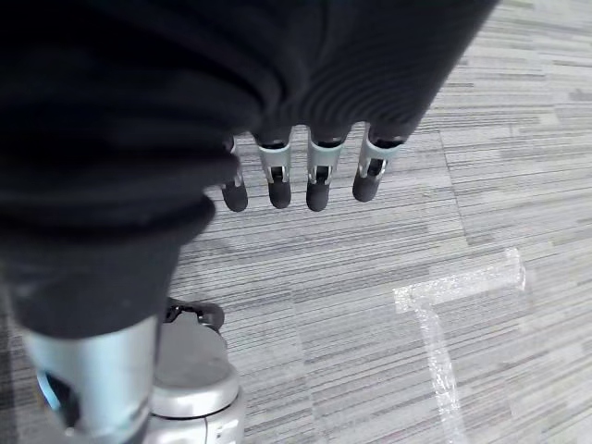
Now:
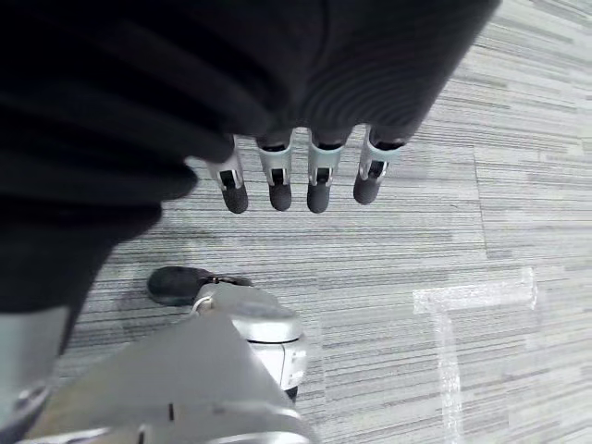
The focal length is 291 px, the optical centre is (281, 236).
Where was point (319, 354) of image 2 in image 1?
[302, 371]
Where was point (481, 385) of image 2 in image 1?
[477, 377]
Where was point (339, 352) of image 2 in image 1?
[323, 366]
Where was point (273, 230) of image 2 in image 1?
[239, 249]
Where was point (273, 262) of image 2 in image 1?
[241, 282]
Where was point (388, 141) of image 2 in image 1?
on the gripper
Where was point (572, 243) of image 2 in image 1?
[556, 216]
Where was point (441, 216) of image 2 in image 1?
[414, 209]
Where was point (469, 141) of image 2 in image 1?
[434, 127]
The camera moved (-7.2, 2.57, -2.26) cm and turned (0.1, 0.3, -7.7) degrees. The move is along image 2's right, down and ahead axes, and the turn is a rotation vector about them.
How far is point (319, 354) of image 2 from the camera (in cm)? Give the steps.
In image 1: (302, 371)
Lens distortion: small
With the camera's turn undone = (302, 371) rotated by (-0.1, -0.3, 7.7) degrees = (282, 373)
Shift in x = 282 - 319 = -37 px
Pixels from centre = 282 - 281 = 1 px
Depth = (focal length * move right - pixels from centre * move ahead) / shift = (291 * (-7.2) - 1 * (-2.26)) / (-37) = (-2095.2 - (-2.26)) / (-37) = -2092.94 / (-37) = 56.6 cm
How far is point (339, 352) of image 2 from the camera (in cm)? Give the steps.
In image 1: (323, 366)
Lens distortion: small
With the camera's turn undone = (323, 366) rotated by (-0.1, -0.3, 7.7) degrees = (304, 371)
Shift in x = 304 - 339 = -35 px
Pixels from centre = 304 - 281 = 23 px
Depth = (focal length * move right - pixels from centre * move ahead) / shift = (291 * (-7.2) - 23 * (-2.26)) / (-35) = (-2095.2 - (-51.98)) / (-35) = -2043.22 / (-35) = 58.4 cm
